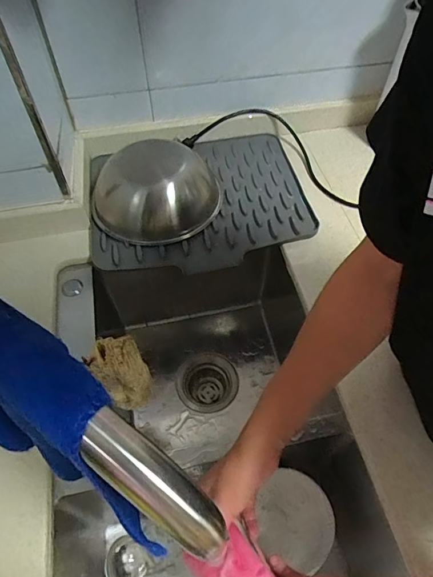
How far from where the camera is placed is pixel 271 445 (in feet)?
1.34

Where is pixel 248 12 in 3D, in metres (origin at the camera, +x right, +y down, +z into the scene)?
(0.053, -0.453, 0.678)

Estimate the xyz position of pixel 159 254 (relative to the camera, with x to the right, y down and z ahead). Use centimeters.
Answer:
(-8.7, -5.2, 63.3)

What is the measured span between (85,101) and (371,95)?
53.3cm

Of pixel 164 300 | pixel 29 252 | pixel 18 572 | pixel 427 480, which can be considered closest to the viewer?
pixel 18 572

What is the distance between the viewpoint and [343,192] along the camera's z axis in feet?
2.35

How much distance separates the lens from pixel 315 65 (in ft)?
2.43

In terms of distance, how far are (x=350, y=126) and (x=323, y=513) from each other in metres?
0.70

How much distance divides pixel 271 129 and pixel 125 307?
0.44 metres

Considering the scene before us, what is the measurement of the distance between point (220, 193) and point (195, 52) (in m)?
0.23

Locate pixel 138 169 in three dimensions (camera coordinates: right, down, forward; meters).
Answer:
(-0.121, -0.184, 0.641)

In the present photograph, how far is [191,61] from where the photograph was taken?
0.70 metres

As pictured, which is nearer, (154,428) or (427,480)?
(427,480)

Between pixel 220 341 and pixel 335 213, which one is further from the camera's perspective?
pixel 220 341

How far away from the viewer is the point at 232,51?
0.70m

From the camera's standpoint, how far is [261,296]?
2.660 ft

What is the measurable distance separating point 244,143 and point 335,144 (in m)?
0.18

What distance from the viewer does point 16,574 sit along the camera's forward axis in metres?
0.41

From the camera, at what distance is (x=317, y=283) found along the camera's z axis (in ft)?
2.12

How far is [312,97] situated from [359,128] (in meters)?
0.12

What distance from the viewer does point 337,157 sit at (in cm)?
77.9

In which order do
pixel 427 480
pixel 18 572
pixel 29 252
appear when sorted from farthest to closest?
1. pixel 29 252
2. pixel 427 480
3. pixel 18 572

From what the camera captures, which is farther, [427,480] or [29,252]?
[29,252]
